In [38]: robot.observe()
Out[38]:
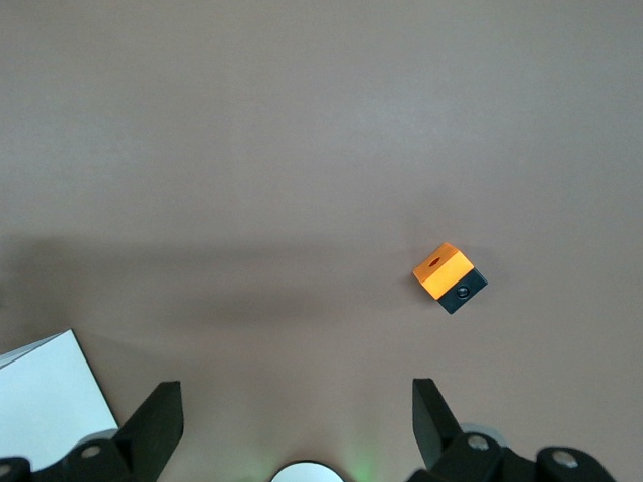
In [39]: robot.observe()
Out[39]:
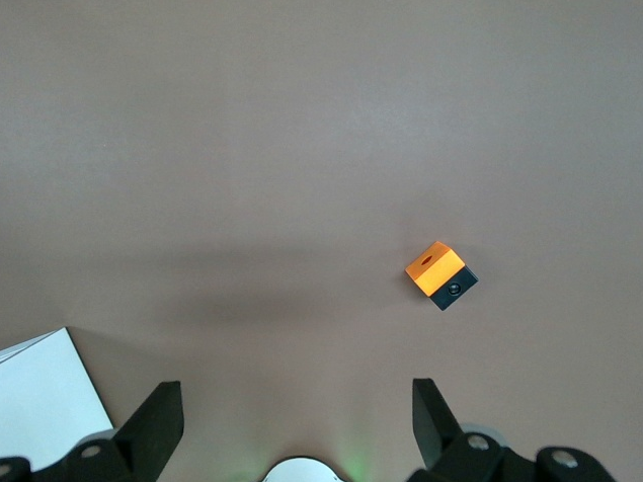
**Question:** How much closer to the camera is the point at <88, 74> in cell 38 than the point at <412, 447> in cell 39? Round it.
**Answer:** 0.11 meters

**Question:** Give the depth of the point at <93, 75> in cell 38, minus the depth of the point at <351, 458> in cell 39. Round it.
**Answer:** -0.11 meters

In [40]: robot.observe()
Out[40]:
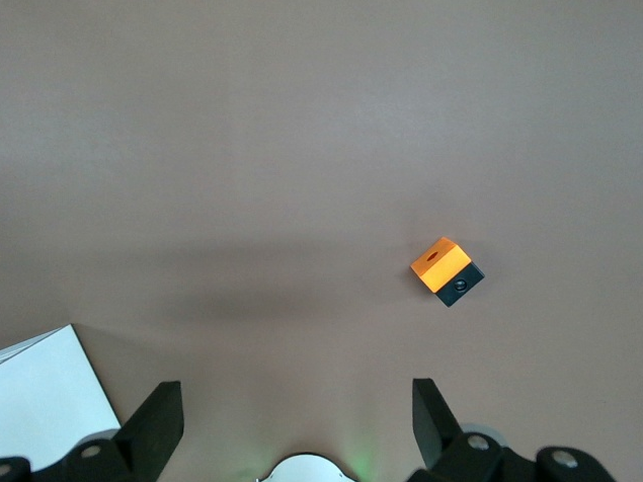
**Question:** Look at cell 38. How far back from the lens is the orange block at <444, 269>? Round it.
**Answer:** 0.55 meters

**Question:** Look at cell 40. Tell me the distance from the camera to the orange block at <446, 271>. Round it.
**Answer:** 0.57 meters

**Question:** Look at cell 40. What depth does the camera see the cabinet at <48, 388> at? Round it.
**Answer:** 0.58 meters

